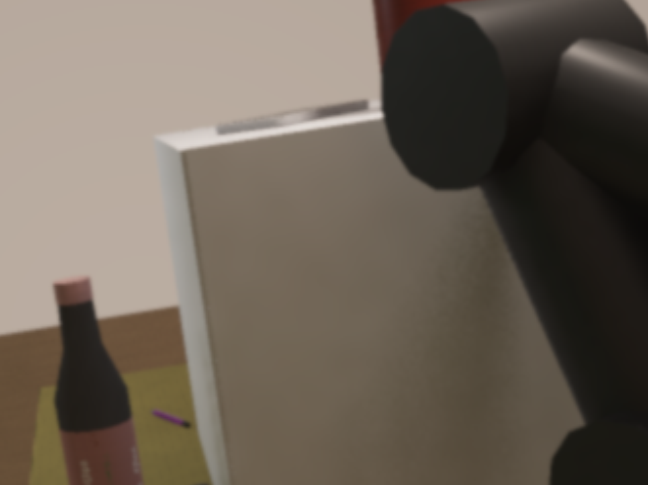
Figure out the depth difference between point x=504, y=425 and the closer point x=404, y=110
115 millimetres

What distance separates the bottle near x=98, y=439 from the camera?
877 millimetres

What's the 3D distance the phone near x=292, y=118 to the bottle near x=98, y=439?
288 millimetres

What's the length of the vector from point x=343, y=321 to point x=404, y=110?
159 millimetres

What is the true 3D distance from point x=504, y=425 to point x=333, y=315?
143 millimetres

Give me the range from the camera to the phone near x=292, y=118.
902 millimetres

